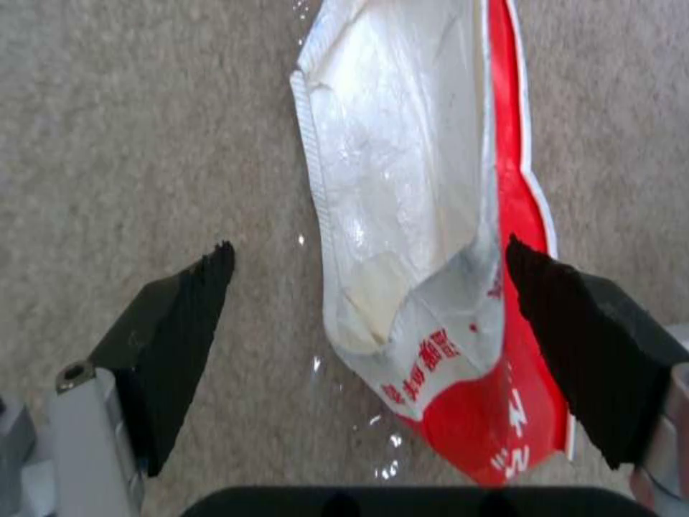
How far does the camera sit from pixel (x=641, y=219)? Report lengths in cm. about 19.2 centimeters
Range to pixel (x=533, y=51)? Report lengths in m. about 0.175 meters
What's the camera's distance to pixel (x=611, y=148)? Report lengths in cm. about 18.7 centimeters
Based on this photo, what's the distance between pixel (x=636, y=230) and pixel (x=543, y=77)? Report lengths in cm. about 8.3 centimeters
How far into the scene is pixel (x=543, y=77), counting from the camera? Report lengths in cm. about 17.7 centimeters
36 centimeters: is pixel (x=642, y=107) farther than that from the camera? no
